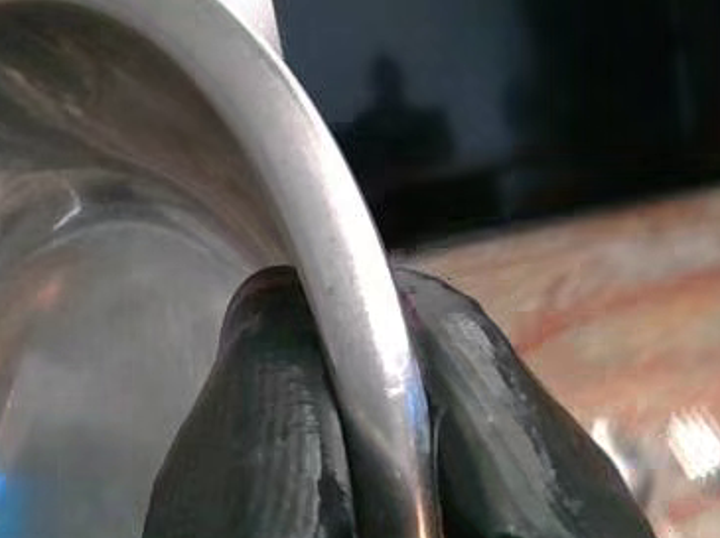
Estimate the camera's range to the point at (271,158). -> 2.9 inches
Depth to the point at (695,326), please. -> 30.5 inches
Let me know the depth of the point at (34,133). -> 5.1 inches
